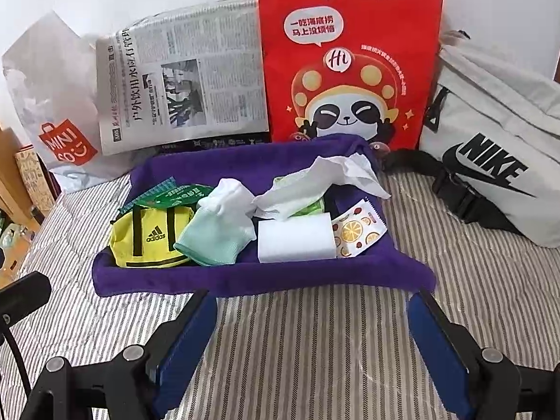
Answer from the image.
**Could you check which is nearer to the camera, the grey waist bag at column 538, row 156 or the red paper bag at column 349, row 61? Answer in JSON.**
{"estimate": "grey waist bag"}

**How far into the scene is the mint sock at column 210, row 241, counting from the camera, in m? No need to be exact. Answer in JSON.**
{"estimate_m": 0.30}

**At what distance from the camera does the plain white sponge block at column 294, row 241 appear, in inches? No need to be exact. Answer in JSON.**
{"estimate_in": 12}

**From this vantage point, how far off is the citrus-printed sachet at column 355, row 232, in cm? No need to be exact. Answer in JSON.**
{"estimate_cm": 33}

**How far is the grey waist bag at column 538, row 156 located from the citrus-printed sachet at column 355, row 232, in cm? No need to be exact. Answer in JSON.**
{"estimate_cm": 25}

